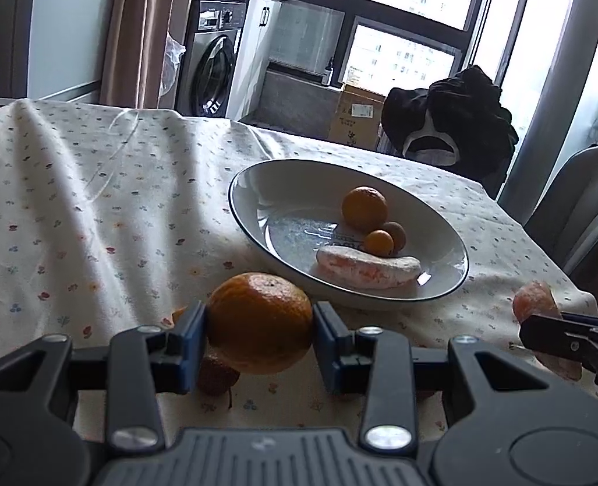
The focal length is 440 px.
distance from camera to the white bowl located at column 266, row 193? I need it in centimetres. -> 38.6 centimetres
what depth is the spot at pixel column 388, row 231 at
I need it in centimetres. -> 38.5 centimetres
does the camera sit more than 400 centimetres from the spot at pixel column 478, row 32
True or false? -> False
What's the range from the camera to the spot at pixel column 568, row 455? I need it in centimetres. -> 5.2 centimetres
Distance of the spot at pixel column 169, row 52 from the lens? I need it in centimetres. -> 140.3 centimetres
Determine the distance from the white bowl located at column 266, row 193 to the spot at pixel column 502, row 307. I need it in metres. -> 0.245 metres
